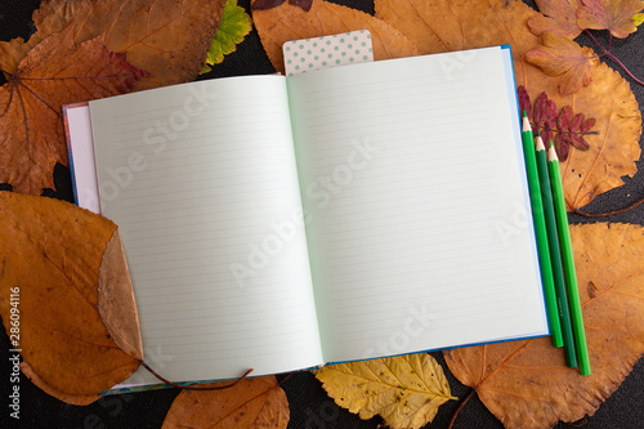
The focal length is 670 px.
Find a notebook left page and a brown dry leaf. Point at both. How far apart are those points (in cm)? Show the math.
Notebook left page: pixel (209, 226), depth: about 47.5 cm
Brown dry leaf: pixel (231, 406), depth: about 49.7 cm
Offset in the image plane: about 13.5 cm
Depth offset = 49.7 - 47.5 = 2.2 cm
Straight-line distance = sqrt(offset in the image plane^2 + depth offset^2) = sqrt(13.5^2 + 2.2^2) = 13.7 cm
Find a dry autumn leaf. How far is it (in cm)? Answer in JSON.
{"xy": [389, 388], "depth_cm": 50.1}
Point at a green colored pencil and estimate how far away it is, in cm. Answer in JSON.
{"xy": [540, 233], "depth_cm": 50.0}
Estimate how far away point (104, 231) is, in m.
0.488
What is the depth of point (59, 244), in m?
0.486
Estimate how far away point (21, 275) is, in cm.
48.9
